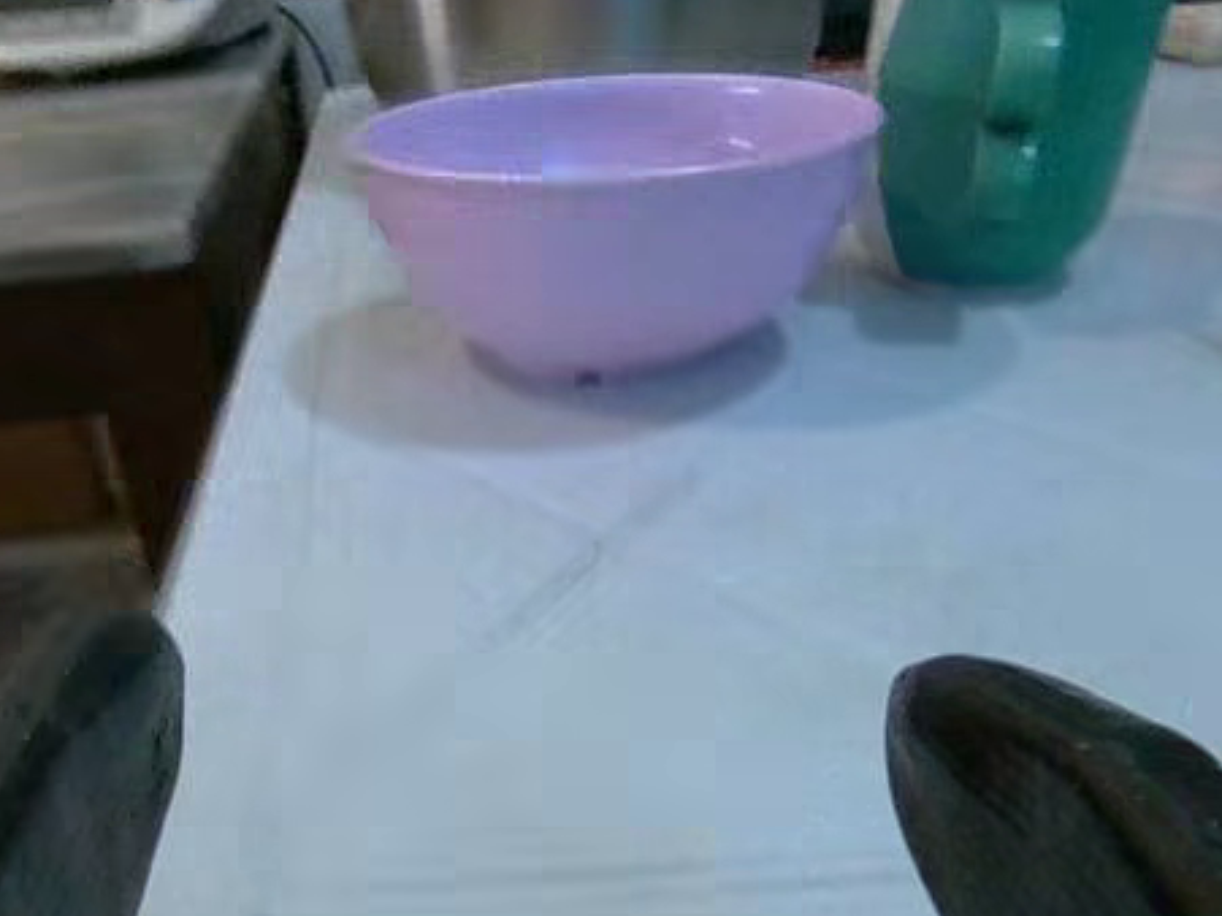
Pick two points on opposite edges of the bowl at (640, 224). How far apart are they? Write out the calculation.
Physical span ≈ 11.7 cm
Endpoints: (386, 239), (846, 212)
Span in the image = √((846 - 386)² + (239 - 212)²) = 461 px
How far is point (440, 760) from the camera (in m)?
0.19
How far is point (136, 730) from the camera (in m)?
0.09
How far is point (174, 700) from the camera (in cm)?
9.8
